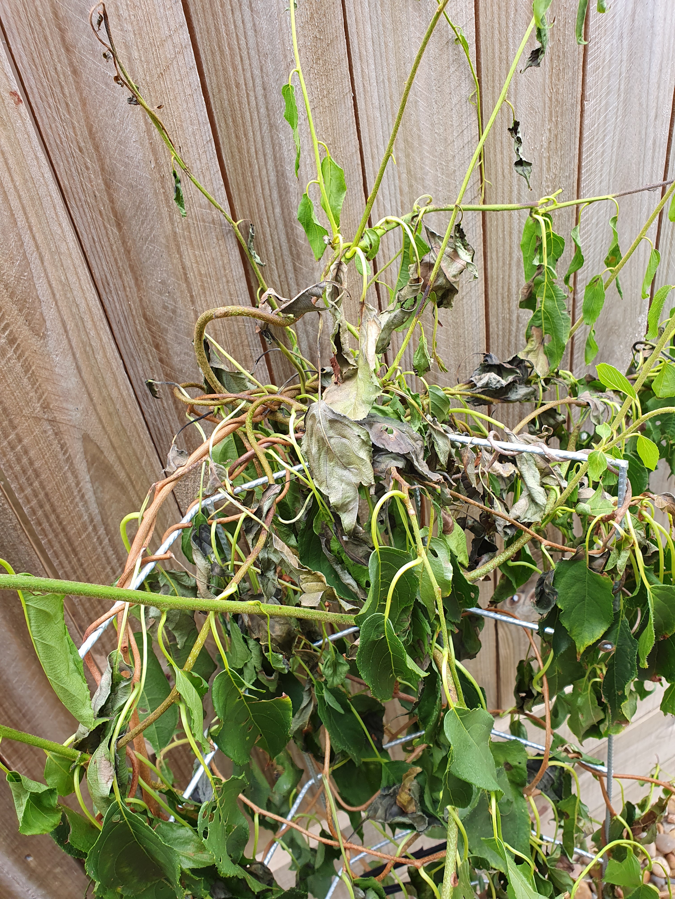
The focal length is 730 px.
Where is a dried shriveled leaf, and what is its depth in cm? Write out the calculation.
Pixel: (338, 458)
Edges: (322, 400), (353, 529)
Size in pixels = sqrt((353 - 322)^2 + (529 - 400)^2) = 133 px
Physical size: about 10.0 cm
Distance = focal length * physical size / size in pixels = 730 * 10.0 / 133 = 54.9 cm
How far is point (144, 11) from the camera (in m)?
0.787
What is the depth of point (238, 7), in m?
0.819
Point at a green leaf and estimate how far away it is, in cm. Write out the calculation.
Pixel: (58, 654)
Edges: (34, 594), (90, 729)
Size in pixels = sqrt((90 - 34)^2 + (729 - 594)^2) = 146 px
Physical size: about 9.9 cm
Distance = focal length * physical size / size in pixels = 730 * 9.9 / 146 = 49.5 cm
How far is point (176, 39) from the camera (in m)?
0.807
